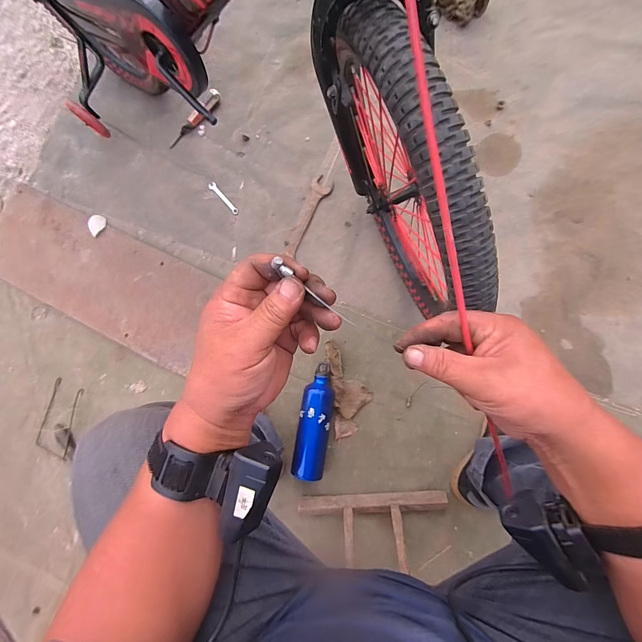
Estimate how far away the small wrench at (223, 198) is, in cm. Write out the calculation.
Edges: (209, 183), (238, 214)
Actual size parallel to the image plane ≈ 10.9 cm
Apparent size = √((238 - 209)² + (214 - 183)²) = 42 px
Focal length ≈ 330 px
Depth = focal length · actual size / apparent size = 330 · 10.9 / 42 = 85.6 cm
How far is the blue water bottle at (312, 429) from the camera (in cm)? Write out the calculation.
Edges: (324, 362), (305, 481)
Actual size parallel to the image plane ≈ 27.1 cm
Apparent size = √((324 - 305)² + (481 - 362)²) = 121 px
Depth = focal length · actual size / apparent size = 330 · 27.1 / 121 = 73.9 cm
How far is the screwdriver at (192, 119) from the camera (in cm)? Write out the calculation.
Edges: (218, 91), (170, 148)
Actual size parallel to the image plane ≈ 19.5 cm
Apparent size = √((218 - 170)² + (148 - 91)²) = 75 px
Depth = focal length · actual size / apparent size = 330 · 19.5 / 75 = 85.8 cm
